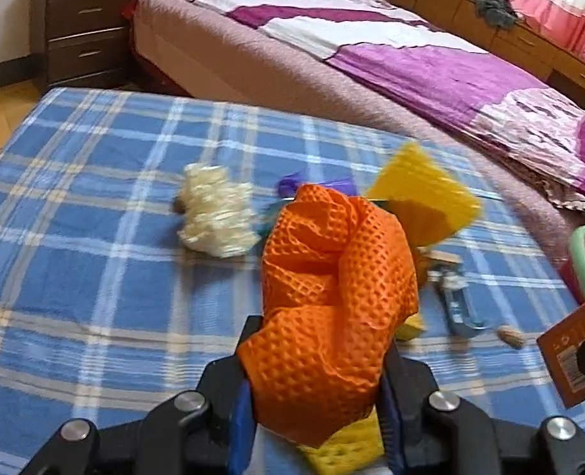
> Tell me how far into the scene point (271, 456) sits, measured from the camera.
6.9 inches.
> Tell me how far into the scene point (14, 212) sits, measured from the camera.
9.4 inches.
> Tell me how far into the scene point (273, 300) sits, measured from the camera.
4.2 inches.
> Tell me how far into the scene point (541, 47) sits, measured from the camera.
90.0 inches.
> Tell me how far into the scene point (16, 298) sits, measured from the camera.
7.7 inches.
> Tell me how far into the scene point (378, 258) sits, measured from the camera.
4.0 inches.
